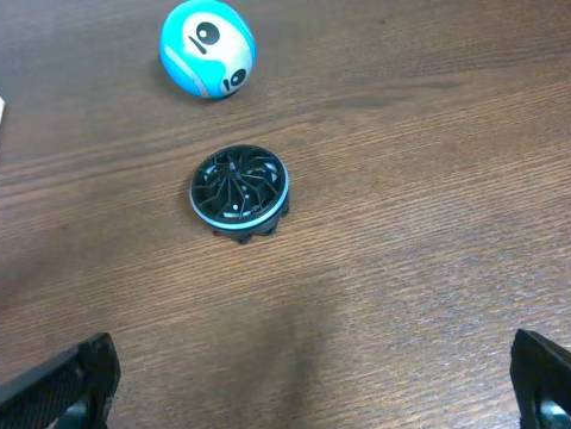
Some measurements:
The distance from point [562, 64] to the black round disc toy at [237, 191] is 9.5 inches.
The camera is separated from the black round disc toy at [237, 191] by 7.9 inches.
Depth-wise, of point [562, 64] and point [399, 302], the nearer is point [399, 302].
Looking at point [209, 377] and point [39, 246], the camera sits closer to point [209, 377].
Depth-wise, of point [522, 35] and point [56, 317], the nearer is point [56, 317].
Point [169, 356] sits 7.4 inches from the camera.
